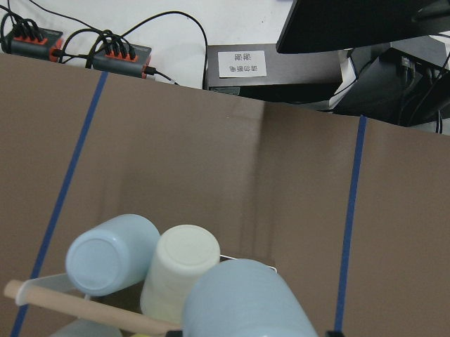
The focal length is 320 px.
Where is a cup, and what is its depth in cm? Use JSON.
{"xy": [108, 259], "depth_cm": 27.7}
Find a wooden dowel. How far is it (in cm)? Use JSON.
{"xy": [65, 303], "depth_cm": 25.6}
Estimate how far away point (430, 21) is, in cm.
44.9
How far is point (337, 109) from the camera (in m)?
0.584
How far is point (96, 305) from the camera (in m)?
0.260
